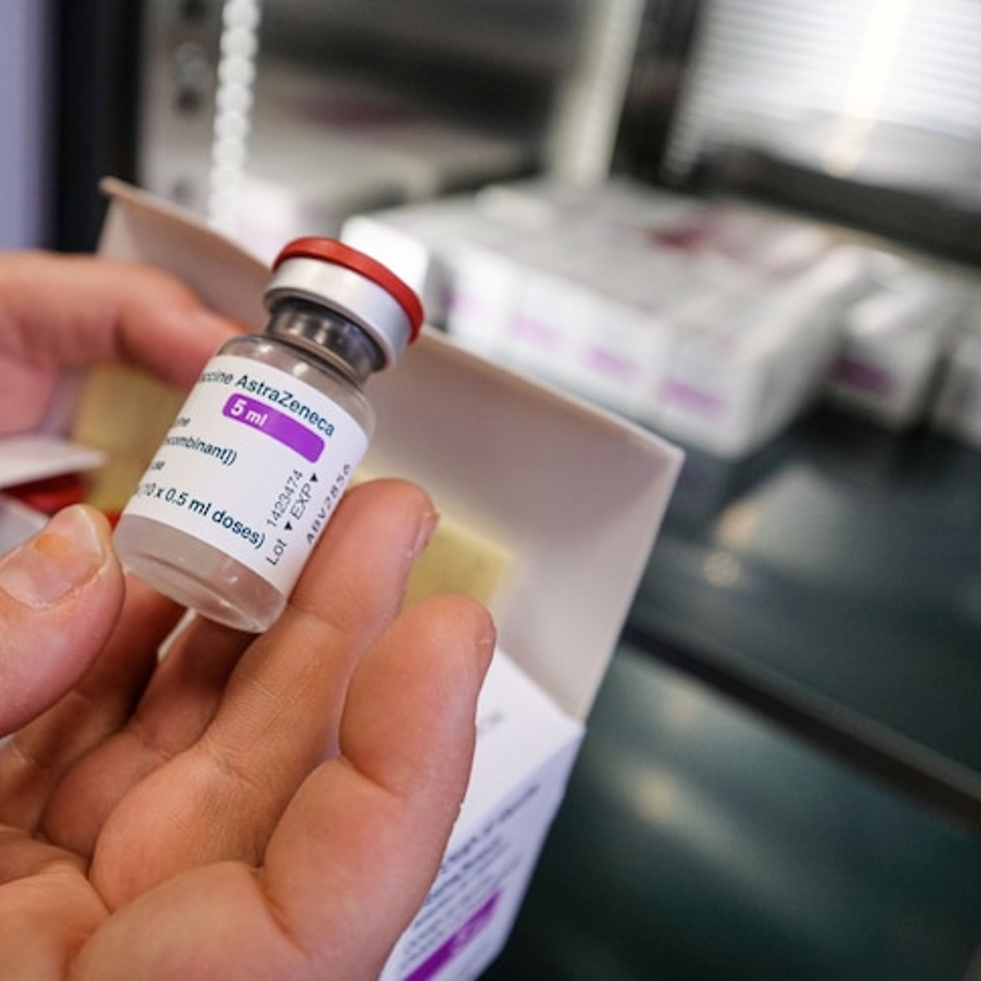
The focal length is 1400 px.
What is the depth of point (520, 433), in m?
0.20
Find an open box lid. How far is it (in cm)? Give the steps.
Position in the image: (476, 460)
Edges: (108, 181), (634, 589)
Apparent size = √((634 - 108)² + (589 - 181)²) = 666 px
Actual size ≈ 9.6 cm
Distance from the camera = focal length · actual size / apparent size = 1400 · 9.6 / 666 = 20.2 cm
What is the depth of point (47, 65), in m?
0.30
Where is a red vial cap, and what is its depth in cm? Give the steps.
Position in the image: (359, 268)
Edges: (294, 239), (425, 312)
Apparent size = √((425 - 294)² + (312 - 239)²) = 150 px
Actual size ≈ 1.9 cm
Distance from the camera = focal length · actual size / apparent size = 1400 · 1.9 / 150 = 17.7 cm
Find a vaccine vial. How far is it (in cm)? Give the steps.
Position in the image: (268, 437)
Edges: (183, 603), (365, 255)
Apparent size = √((365 - 183)² + (603 - 255)²) = 393 px
Actual size ≈ 4.9 cm
Distance from the camera = focal length · actual size / apparent size = 1400 · 4.9 / 393 = 17.5 cm
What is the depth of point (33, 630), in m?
0.16
